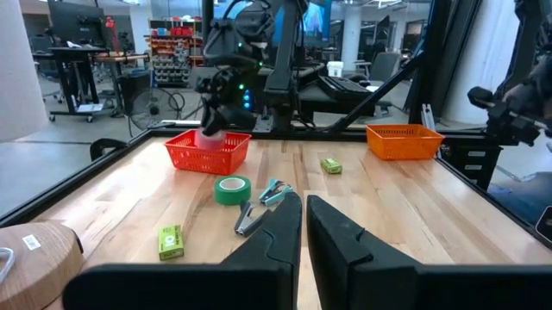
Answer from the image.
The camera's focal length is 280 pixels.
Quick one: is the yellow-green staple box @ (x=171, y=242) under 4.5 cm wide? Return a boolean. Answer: true
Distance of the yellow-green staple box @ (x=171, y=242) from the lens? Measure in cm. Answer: That's 33.9 cm.
